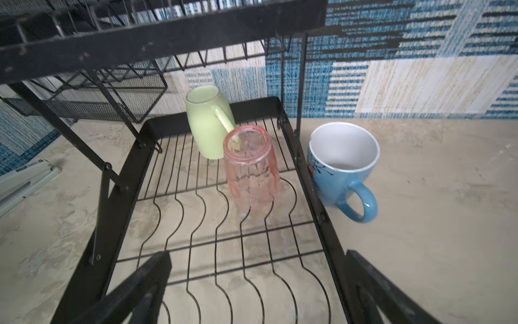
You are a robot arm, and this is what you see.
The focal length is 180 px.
farther from lens, the translucent pink tumbler or the light blue mug seen at 344,147:
The light blue mug.
the pale green mug seen at 209,112 - width:
73mm.
point-to-point distance the light blue mug seen at 344,147–the pale green mug seen at 209,112:
209mm.
